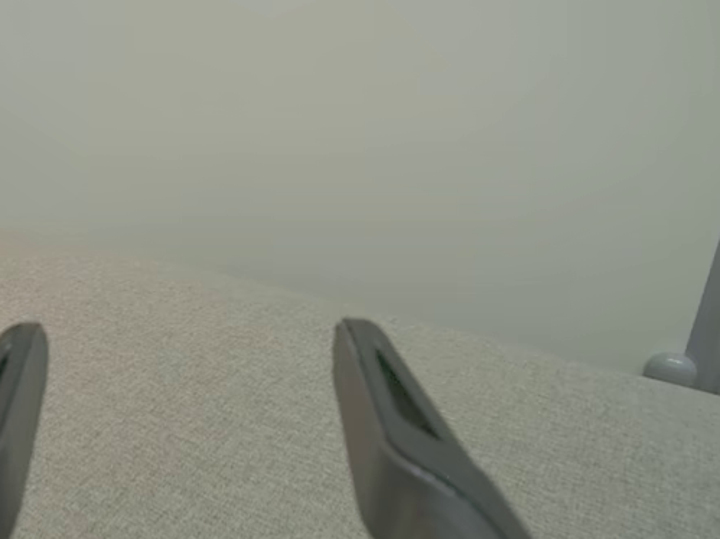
[INFO] distance camera to the surface at 349,350: 9.9 cm
[INFO] depth to the surface at 0,87: 87.1 cm
[INFO] the surface at 266,454 distance to camera: 30.7 cm
[INFO] camera-nearest of the surface at 533,189 and the surface at 5,87: The surface at 533,189
[INFO] which farther the surface at 253,525 or the surface at 81,136: The surface at 81,136
